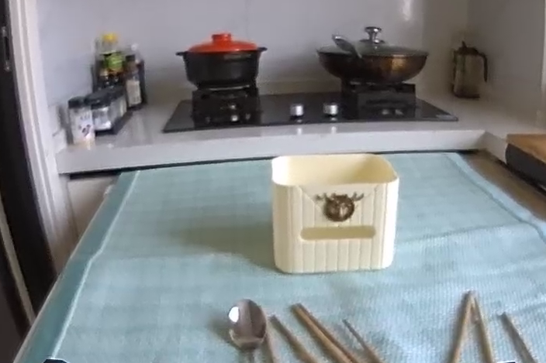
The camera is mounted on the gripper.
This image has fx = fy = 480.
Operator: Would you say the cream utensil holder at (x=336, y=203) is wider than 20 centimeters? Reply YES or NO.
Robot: NO.
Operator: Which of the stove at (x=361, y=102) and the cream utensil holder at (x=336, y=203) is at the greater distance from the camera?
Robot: The stove.
